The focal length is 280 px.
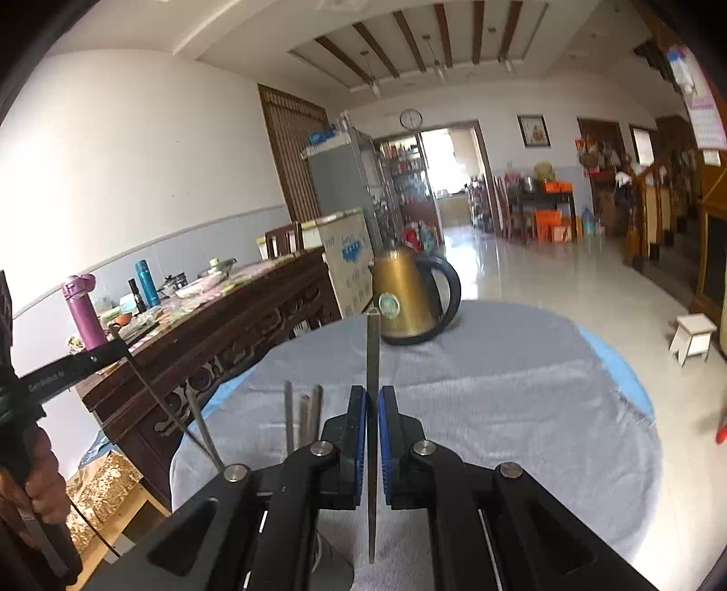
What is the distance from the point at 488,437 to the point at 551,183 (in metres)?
4.109

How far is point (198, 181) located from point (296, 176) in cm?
137.2

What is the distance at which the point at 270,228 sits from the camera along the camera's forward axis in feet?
7.635

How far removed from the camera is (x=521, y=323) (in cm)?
58.1

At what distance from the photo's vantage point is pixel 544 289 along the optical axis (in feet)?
6.790

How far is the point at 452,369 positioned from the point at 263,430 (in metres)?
0.373

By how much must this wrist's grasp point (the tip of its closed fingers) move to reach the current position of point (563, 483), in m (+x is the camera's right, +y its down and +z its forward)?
(0.233, 0.159, 0.101)

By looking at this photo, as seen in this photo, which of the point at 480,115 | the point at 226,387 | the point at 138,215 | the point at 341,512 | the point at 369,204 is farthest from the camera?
the point at 480,115

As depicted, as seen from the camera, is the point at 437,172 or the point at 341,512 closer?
the point at 341,512

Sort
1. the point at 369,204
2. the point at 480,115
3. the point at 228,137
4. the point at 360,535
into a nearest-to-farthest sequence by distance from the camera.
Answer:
the point at 360,535 → the point at 228,137 → the point at 369,204 → the point at 480,115

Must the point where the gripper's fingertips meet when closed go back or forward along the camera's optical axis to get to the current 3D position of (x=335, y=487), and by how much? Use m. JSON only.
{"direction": "back", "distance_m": 0.061}

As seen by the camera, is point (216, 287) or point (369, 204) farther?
point (369, 204)

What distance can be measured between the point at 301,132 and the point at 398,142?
79.48 inches

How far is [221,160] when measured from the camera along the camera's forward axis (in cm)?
174.5

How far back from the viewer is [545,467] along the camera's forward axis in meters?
0.264

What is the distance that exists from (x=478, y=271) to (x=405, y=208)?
2258 mm

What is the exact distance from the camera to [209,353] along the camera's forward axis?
1.978ft

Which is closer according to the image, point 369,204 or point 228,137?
point 228,137

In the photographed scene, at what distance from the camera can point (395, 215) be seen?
12.913ft

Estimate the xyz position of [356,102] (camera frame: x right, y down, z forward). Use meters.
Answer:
(-0.210, -3.599, 3.582)

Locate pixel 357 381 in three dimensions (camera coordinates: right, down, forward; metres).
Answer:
(-0.022, 0.121, 0.547)

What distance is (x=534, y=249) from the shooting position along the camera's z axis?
3.158 meters

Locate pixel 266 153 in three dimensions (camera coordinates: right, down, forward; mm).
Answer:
(-1010, -1644, 2271)

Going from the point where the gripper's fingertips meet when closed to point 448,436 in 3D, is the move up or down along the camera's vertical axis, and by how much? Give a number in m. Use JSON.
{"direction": "down", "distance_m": 0.131}

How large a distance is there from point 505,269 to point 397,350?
259.9cm

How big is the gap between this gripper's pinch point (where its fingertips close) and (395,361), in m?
0.455

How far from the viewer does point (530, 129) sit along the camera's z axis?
3.198 m
